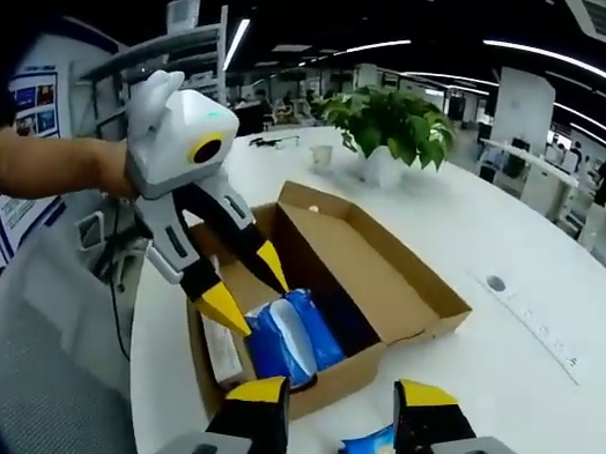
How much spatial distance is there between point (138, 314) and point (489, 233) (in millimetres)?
743

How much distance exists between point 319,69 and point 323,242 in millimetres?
6653

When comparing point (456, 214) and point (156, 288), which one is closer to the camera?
point (156, 288)

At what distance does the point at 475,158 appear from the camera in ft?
11.437

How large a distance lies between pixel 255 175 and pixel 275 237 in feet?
1.484

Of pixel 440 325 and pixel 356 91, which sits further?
pixel 356 91

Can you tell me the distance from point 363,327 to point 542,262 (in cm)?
52.9

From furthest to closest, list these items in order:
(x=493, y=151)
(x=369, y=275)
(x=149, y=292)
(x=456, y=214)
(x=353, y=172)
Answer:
(x=493, y=151)
(x=353, y=172)
(x=456, y=214)
(x=149, y=292)
(x=369, y=275)

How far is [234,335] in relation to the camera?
0.276 meters

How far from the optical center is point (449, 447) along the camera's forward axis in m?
0.035

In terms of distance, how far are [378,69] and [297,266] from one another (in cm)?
666.3

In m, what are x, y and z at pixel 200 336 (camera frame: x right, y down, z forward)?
(-0.107, 0.105, 0.214)

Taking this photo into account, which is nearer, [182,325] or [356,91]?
[182,325]

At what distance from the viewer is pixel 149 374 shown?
8.97 inches

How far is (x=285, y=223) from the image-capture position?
367 mm

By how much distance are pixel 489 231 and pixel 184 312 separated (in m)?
0.663

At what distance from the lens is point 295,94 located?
18.774 ft

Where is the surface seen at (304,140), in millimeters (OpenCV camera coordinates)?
(-2, -480, 1295)

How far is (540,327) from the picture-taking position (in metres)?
0.226

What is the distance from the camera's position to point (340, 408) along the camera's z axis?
195 mm

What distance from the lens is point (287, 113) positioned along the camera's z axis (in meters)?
5.494

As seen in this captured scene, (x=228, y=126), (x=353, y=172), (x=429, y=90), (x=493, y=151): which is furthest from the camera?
(x=429, y=90)

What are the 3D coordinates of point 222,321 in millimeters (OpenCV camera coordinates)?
(-62, 68, 166)
